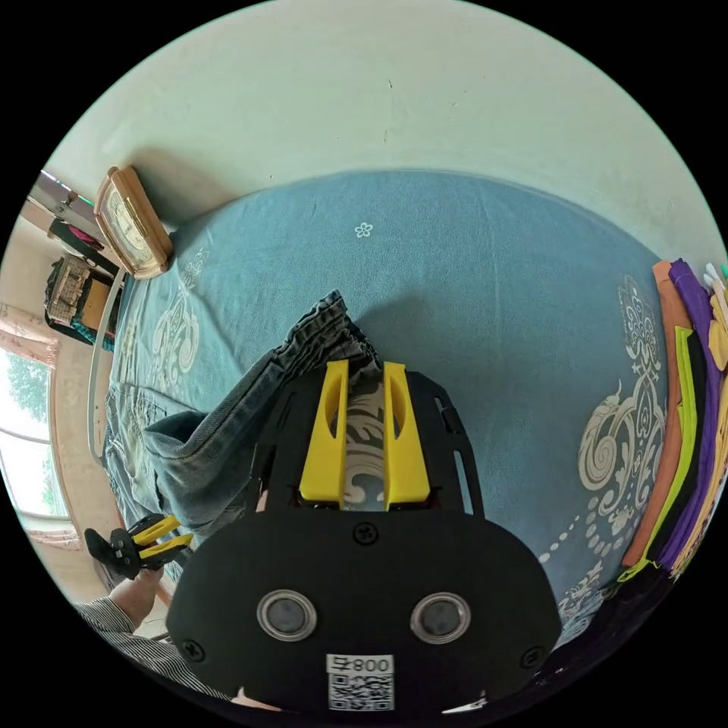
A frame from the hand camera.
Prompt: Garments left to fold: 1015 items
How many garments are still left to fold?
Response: There are 1015 items left to fold.

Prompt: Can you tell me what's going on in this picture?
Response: A fisheye view shows a black gripper with yellow fingers over a bed with a blue patterned cover, with a pair of jeans on it, folded colourful fabrics to the right, and a person holding a second gripper at the lower left.

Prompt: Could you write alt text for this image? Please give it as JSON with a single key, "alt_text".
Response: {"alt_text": "Fisheye view of a black gripper with yellow fingers above a blue patterned bedspread, with jeans on the bed and colourful fabrics along the right side."}

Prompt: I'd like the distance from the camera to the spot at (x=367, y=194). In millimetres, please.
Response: 208 mm

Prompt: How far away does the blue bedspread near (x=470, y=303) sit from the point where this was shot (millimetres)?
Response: 167 mm

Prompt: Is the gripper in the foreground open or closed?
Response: It is open, with a gap between its two yellow fingers.

